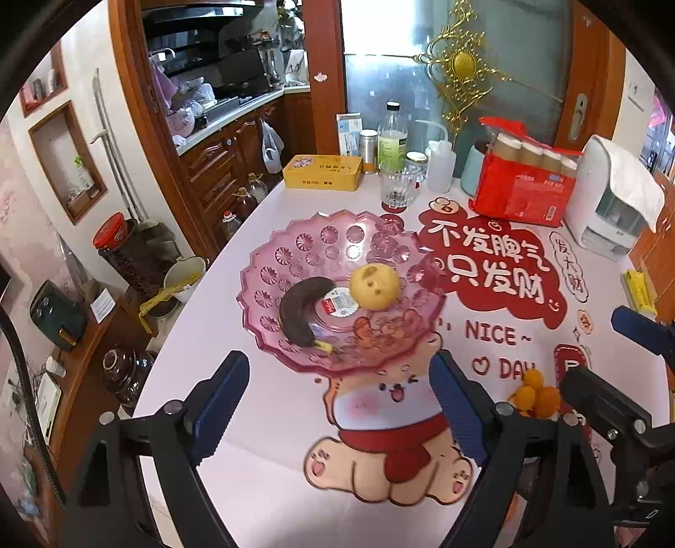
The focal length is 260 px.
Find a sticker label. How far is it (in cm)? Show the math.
Pixel: (337, 302)
Opposite edges: (330, 290), (347, 317)
Span in pixels = √((347 − 330)² + (317 − 290)²) = 32 px
Real span ≈ 5.0 cm
Distance from the camera = focal length × real span ÷ span in pixels = 260 × 5.0 ÷ 32 = 40.6 cm
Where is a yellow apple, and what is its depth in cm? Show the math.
Pixel: (375, 286)
Opposite edges: (349, 287), (401, 287)
Span in pixels = 401 − 349 = 52 px
Real span ≈ 7.1 cm
Distance from the camera = focal length × real span ÷ span in pixels = 260 × 7.1 ÷ 52 = 35.5 cm
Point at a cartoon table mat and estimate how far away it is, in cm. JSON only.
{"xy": [380, 443], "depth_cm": 26.6}
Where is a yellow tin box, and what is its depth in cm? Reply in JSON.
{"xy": [322, 171], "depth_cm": 56.3}
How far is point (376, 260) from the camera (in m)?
0.41
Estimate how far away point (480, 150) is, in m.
0.48
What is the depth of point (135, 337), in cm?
101.1
